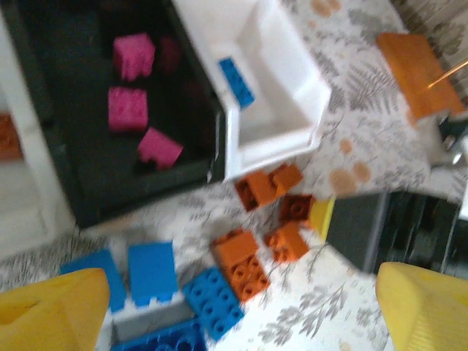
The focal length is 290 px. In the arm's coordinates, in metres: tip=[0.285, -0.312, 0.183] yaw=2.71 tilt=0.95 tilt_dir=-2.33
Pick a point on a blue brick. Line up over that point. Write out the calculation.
Blue brick: at (151, 270)
Spot straight below the gripper: (167, 294)
Gap right in the image ~ -0.013 m
Gap up in the image ~ 0.016 m
Image right, in the arm's axes = (cos(yaw), sin(yaw)) = (cos(2.71), sin(2.71)) = (-0.908, 0.418)
Image up, in the arm's axes = (-sin(yaw), cos(yaw)) = (-0.418, -0.908)
Move = gap right * image right + gap up * image up = -0.013 * (-0.908, 0.418) + 0.016 * (-0.418, -0.908) = (0.005, -0.020) m
Goal = tip + move = (0.285, -0.312) + (0.005, -0.020) = (0.290, -0.332) m
Distance to move = sqrt(0.005**2 + (-0.020)**2) = 0.021 m
Lined up before the move (within 0.02 m)? 0.021 >= 0.02, so no
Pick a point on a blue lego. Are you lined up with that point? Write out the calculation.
Blue lego: at (213, 301)
Spot straight below the gripper: (167, 294)
Gap right in the image ~ 0.038 m
Gap up in the image ~ -0.004 m
Image right, in the arm's axes = (cos(yaw), sin(yaw)) = (cos(2.71), sin(2.71)) = (-0.908, 0.418)
Image up, in the arm's axes = (-sin(yaw), cos(yaw)) = (-0.418, -0.908)
Move = gap right * image right + gap up * image up = 0.038 * (-0.908, 0.418) + (-0.004) * (-0.418, -0.908) = (-0.033, 0.020) m
Goal = tip + move = (0.285, -0.312) + (-0.033, 0.020) = (0.252, -0.292) m
Distance to move = sqrt((-0.033)**2 + 0.020**2) = 0.039 m
Lined up (within 0.02 m)? 0.039 >= 0.02, so no
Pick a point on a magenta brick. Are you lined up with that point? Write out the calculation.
Magenta brick: at (156, 148)
Spot straight below the gripper: (167, 294)
Gap right in the image ~ -0.020 m
Gap up in the image ~ 0.111 m
Image right, in the arm's axes = (cos(yaw), sin(yaw)) = (cos(2.71), sin(2.71)) = (-0.908, 0.418)
Image up, in the arm's axes = (-sin(yaw), cos(yaw)) = (-0.418, -0.908)
Move = gap right * image right + gap up * image up = -0.020 * (-0.908, 0.418) + 0.111 * (-0.418, -0.908) = (-0.028, -0.109) m
Goal = tip + move = (0.285, -0.312) + (-0.028, -0.109) = (0.257, -0.421) m
Distance to move = sqrt((-0.028)**2 + (-0.109)**2) = 0.113 m
Lined up (within 0.02 m)? 0.113 >= 0.02, so no
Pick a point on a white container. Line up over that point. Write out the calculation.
White container: at (252, 32)
Spot straight below the gripper: (167, 294)
Gap right in the image ~ 0.068 m
Gap up in the image ~ 0.279 m
Image right, in the arm's axes = (cos(yaw), sin(yaw)) = (cos(2.71), sin(2.71)) = (-0.908, 0.418)
Image up, in the arm's axes = (-sin(yaw), cos(yaw)) = (-0.418, -0.908)
Move = gap right * image right + gap up * image up = 0.068 * (-0.908, 0.418) + 0.279 * (-0.418, -0.908) = (-0.178, -0.225) m
Goal = tip + move = (0.285, -0.312) + (-0.178, -0.225) = (0.107, -0.537) m
Distance to move = sqrt((-0.178)**2 + (-0.225)**2) = 0.287 m
Lined up before the move (within 0.02 m)? 0.287 >= 0.02, so no
